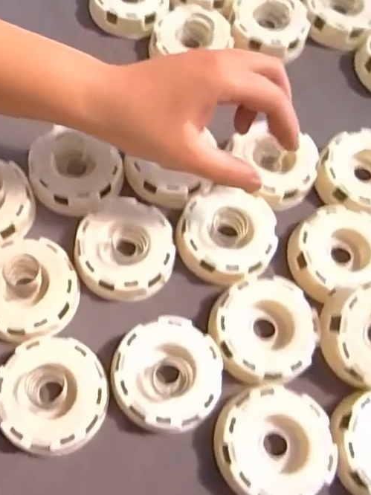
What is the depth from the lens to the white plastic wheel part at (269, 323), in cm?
32.7
